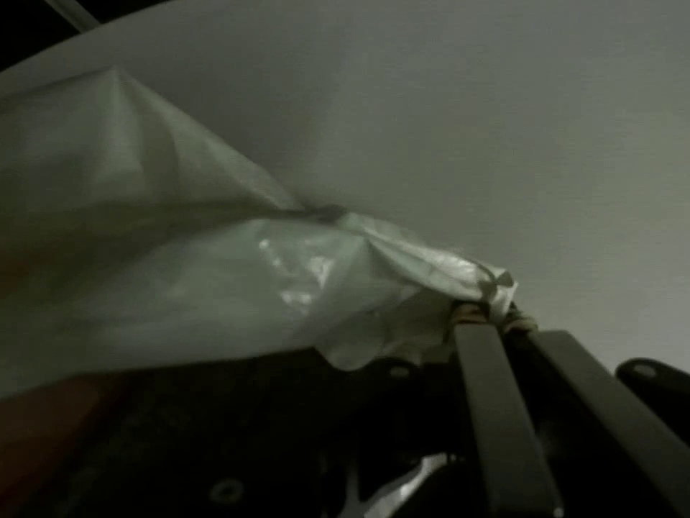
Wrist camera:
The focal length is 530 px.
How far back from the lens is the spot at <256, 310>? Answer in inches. ~6.2 in
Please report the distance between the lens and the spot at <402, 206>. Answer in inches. ~8.3 in
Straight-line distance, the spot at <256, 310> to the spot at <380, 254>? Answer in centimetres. ~4.0 cm
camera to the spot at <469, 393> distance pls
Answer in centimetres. ~10.1 cm
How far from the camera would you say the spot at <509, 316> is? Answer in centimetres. ~15.4 cm
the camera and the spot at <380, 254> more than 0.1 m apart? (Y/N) Y
